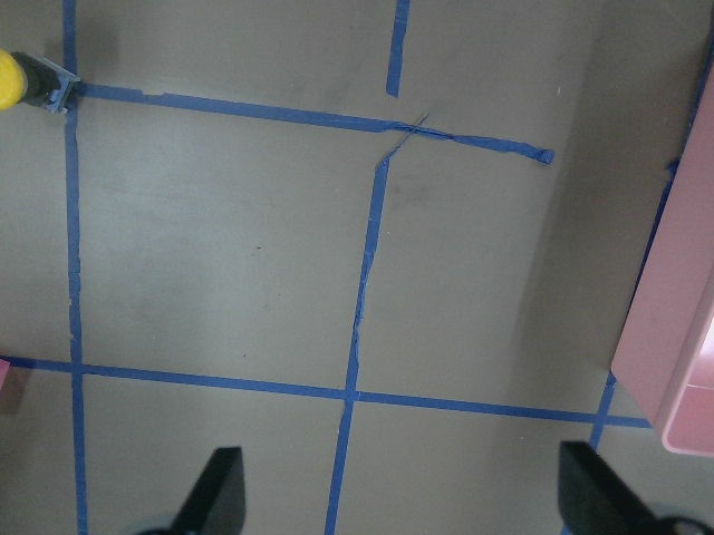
[INFO] the surface at (584, 69) depth value: 40 centimeters.
[INFO] camera-to-surface at (257, 165) distance: 41 centimeters.
[INFO] camera depth of the surface at (577, 504): 13 centimeters.
[INFO] range to the surface at (111, 222): 42 centimeters.
